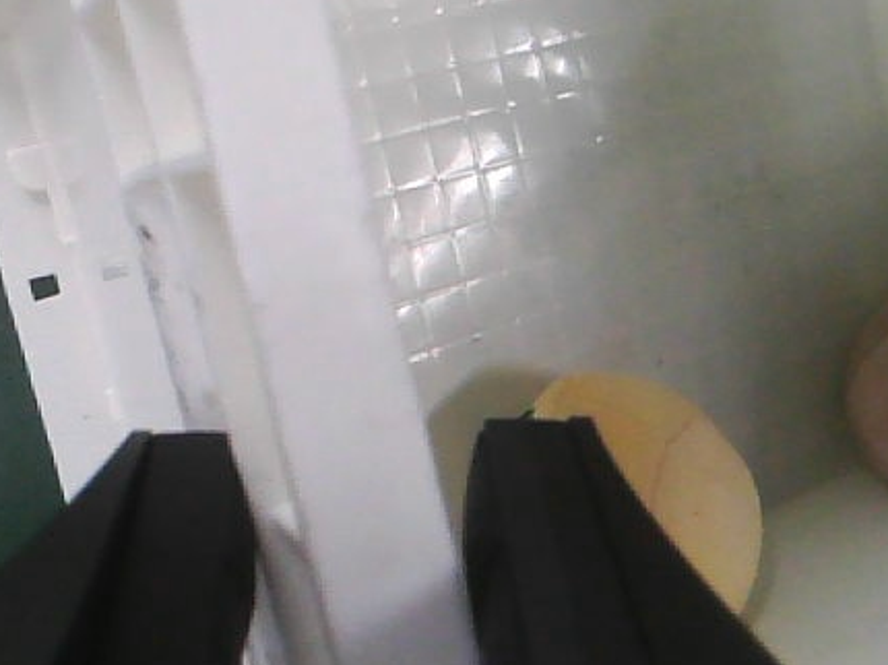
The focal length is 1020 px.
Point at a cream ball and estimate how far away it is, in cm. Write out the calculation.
Location: (684, 478)
Edges: (577, 373), (762, 554)
Apparent size = sqrt((762 - 577)^2 + (554 - 373)^2) = 259 px
Actual size ≈ 8.1 cm
Distance = focal length * actual size / apparent size = 1020 * 8.1 / 259 = 31.9 cm
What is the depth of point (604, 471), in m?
0.10
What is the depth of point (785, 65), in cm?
42.7
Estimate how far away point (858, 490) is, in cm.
39.2
